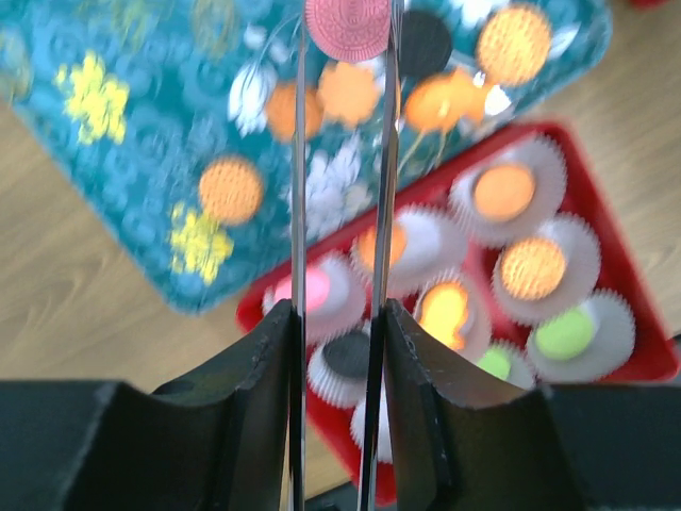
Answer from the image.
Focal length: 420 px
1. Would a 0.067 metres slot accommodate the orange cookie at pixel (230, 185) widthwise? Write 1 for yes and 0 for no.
1
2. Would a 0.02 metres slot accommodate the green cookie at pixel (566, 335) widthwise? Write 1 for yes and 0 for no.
0
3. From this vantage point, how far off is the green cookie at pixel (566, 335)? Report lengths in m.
0.327 metres.
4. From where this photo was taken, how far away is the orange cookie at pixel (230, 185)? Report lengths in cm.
30.8 centimetres.
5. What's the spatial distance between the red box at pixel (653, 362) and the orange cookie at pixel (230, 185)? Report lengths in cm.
33.2 centimetres.
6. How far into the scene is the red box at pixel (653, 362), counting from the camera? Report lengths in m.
0.294 metres.
